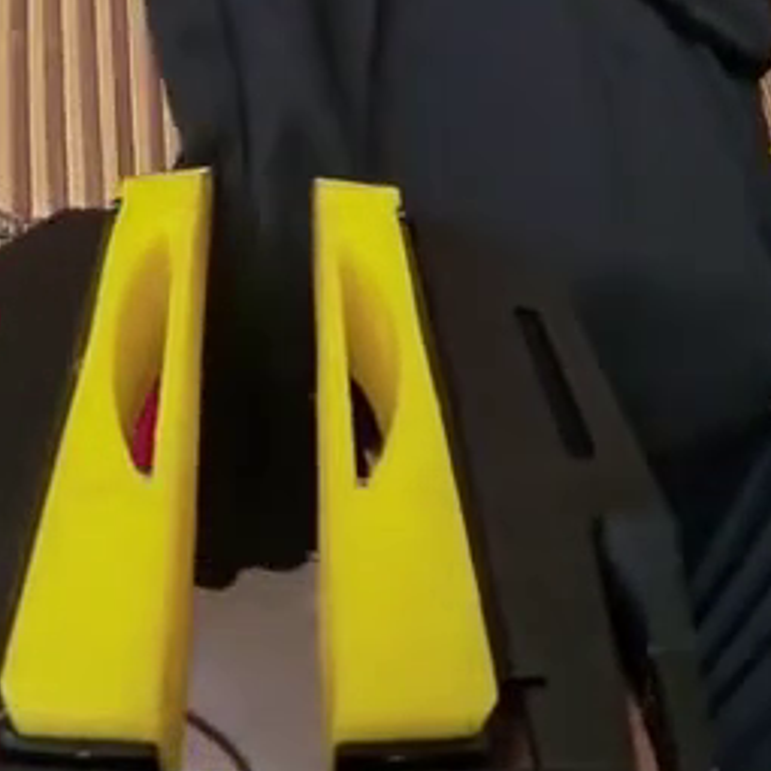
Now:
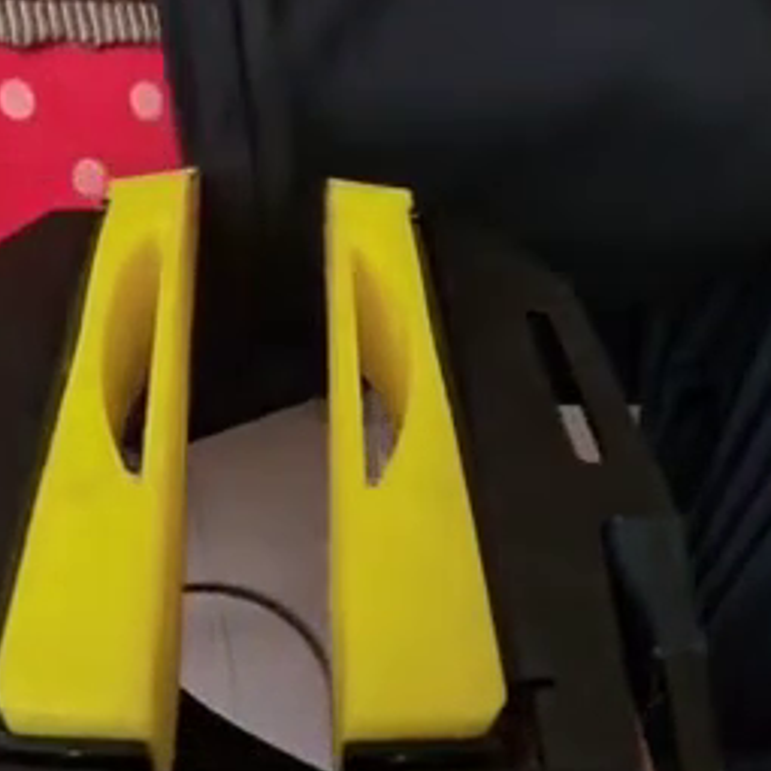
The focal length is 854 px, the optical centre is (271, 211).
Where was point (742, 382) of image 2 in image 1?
[699, 560]
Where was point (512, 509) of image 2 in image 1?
on the gripper
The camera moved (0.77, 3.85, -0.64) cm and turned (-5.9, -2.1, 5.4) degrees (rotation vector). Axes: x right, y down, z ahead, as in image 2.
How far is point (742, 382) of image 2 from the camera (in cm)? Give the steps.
Match in image 1: (699, 560)
Lens distortion: too large to triangulate
Depth by eye ≈ 54.5 cm
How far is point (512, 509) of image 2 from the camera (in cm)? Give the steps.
Match in image 1: it moves with the camera, so can't triangulate
Depth by eye ≈ 7.8 cm
